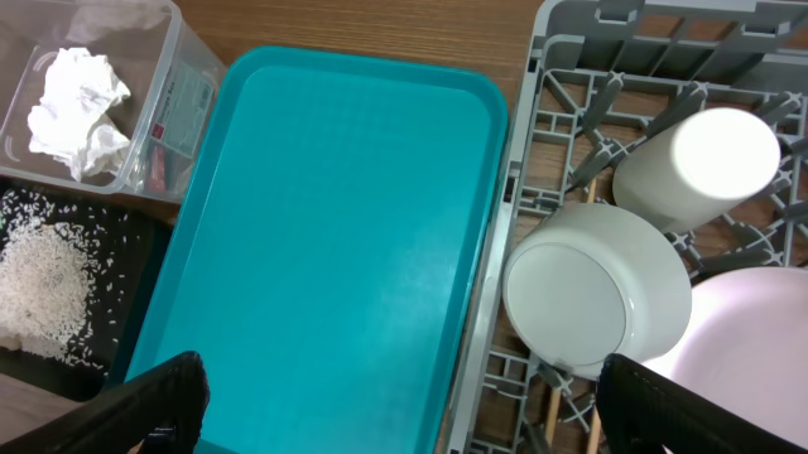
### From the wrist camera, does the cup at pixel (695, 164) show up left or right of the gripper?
right

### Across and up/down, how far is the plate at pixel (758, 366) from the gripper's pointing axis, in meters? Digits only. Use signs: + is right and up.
0.230, -0.120

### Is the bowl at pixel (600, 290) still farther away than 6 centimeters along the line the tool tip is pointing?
Yes.

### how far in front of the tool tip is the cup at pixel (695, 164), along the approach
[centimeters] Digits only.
16.3

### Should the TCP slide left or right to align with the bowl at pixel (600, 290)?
right

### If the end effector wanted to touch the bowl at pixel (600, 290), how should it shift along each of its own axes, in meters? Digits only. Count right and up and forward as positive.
0.116, -0.063, 0.131

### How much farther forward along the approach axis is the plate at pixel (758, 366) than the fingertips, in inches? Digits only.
5.1

